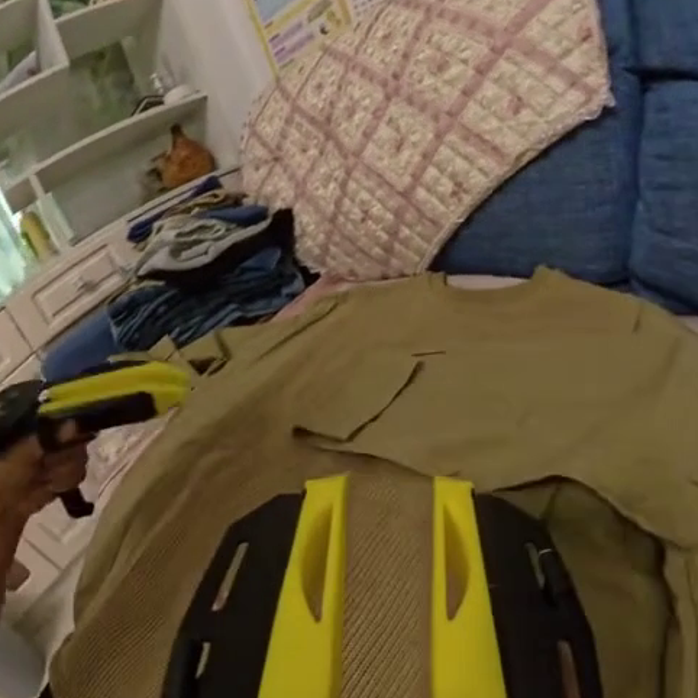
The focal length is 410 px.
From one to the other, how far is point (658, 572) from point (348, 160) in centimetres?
129.1

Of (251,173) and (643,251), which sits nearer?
(643,251)

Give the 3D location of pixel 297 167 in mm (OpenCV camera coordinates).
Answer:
(-197, -681, 1513)

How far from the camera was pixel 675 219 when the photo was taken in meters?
0.631

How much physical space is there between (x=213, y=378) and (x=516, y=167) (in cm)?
95.0

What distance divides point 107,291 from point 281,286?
1175 mm

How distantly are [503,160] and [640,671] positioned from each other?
96.6 centimetres

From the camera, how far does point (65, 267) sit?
76.80 inches

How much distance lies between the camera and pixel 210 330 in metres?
1.416

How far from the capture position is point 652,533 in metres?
0.305

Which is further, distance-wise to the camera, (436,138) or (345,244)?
(345,244)

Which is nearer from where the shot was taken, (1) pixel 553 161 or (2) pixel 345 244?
(1) pixel 553 161

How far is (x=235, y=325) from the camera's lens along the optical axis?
4.741 ft

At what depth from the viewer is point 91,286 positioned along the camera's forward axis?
2023 mm

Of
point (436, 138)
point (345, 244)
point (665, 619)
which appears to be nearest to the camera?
point (665, 619)

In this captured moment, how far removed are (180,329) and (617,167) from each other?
131.8 cm

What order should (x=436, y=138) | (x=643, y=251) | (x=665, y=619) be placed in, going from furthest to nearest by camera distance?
(x=436, y=138) → (x=643, y=251) → (x=665, y=619)

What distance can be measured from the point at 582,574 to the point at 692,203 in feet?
2.313

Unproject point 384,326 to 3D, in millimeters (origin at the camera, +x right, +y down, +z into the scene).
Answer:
(83, -55, 1000)

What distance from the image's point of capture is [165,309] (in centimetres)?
136.0

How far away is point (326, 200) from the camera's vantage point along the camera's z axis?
1.373m

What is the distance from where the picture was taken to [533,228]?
89.2 centimetres

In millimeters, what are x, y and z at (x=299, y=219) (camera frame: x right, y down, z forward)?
(-184, -477, 1518)
